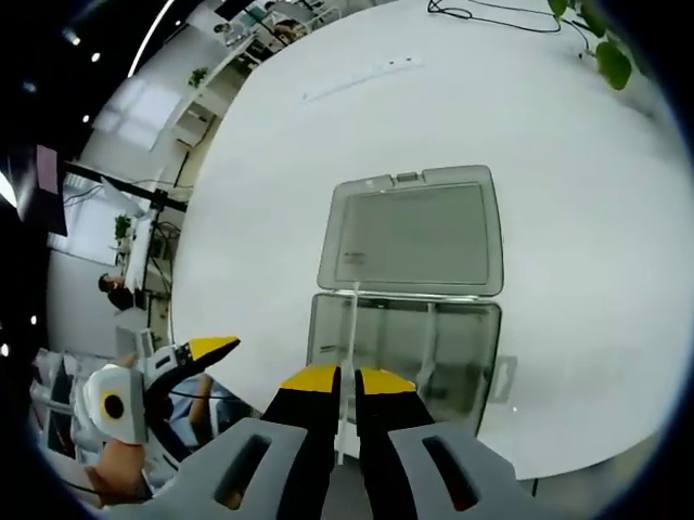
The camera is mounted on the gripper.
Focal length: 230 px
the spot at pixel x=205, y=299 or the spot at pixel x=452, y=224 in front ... The spot at pixel x=452, y=224
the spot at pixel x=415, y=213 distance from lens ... 20.0 cm
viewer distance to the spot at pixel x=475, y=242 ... 16.6 cm
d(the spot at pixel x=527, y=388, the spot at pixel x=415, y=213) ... 19.5 cm
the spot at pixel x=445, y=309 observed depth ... 18.9 cm
